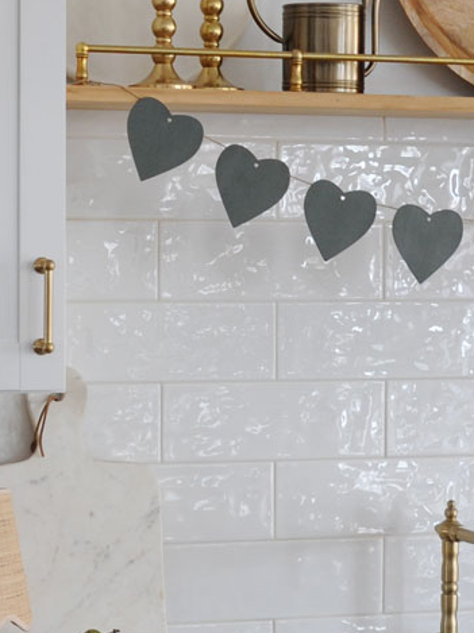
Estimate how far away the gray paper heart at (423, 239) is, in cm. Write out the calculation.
Edge pixels: (420, 207), (420, 284)
Physical size ≈ 10.9 cm
Apparent size = 284 − 207 = 77 px
Focal length ≈ 1670 px
Depth = focal length × physical size ÷ apparent size = 1670 × 10.9 ÷ 77 = 236.4 cm
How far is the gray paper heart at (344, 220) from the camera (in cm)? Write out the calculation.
Edge pixels: (327, 181), (327, 261)
Physical size ≈ 11.2 cm
Apparent size = 261 − 181 = 80 px
Depth = focal length × physical size ÷ apparent size = 1670 × 11.2 ÷ 80 = 233.8 cm
